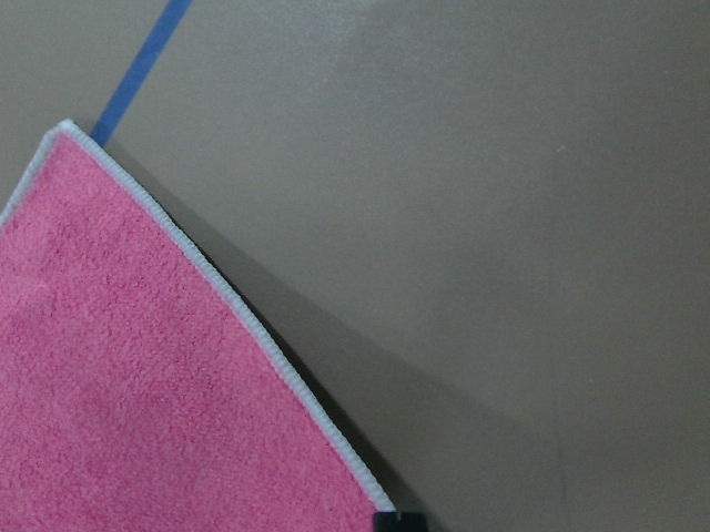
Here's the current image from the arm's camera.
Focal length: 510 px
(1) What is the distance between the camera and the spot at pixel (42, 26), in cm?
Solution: 24.2
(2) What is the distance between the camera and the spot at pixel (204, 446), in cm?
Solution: 20.0
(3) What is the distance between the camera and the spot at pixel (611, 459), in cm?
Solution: 16.8
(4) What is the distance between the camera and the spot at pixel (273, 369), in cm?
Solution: 19.6
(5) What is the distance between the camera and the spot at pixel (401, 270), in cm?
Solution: 19.0
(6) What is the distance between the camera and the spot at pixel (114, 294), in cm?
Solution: 22.0
